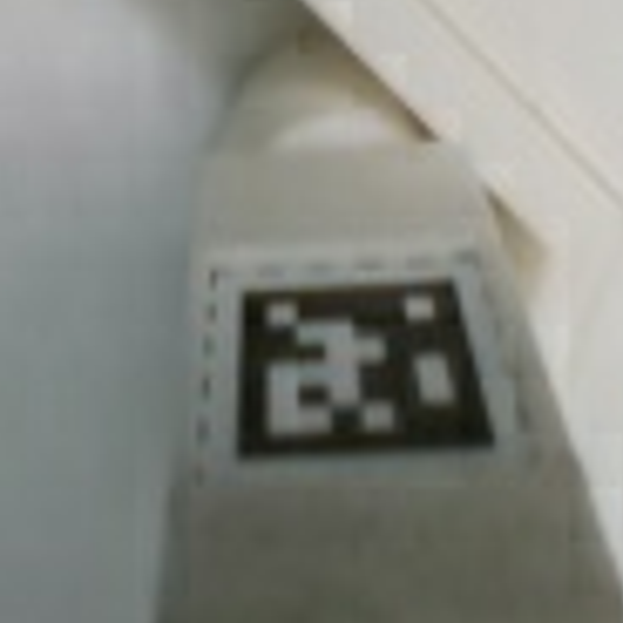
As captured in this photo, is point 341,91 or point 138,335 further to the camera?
point 138,335

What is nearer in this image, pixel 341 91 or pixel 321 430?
pixel 321 430

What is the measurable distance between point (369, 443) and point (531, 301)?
55 mm

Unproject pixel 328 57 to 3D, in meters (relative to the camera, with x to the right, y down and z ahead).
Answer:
(0.002, -0.018, 0.133)

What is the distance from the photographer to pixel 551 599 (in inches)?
2.67

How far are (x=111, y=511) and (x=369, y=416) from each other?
0.086 m

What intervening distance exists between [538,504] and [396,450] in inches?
0.41

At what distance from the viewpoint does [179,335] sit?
0.505ft

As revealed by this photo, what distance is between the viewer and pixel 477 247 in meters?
0.096

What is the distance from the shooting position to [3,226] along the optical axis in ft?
0.491

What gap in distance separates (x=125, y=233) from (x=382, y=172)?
0.148 feet

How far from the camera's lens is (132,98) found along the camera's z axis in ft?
0.483

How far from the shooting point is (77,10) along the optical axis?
0.145 m

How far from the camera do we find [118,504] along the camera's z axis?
0.158m

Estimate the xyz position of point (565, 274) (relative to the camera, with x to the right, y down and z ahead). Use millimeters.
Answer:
(30, -3, 128)

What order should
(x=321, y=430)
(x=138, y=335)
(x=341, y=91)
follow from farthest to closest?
(x=138, y=335), (x=341, y=91), (x=321, y=430)

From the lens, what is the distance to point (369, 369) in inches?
3.31

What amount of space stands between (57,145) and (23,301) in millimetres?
14

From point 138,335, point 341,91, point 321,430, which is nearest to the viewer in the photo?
point 321,430

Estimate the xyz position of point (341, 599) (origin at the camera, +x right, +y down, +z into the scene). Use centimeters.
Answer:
(0.2, 1.0, 6.8)

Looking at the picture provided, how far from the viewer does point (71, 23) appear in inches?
5.71
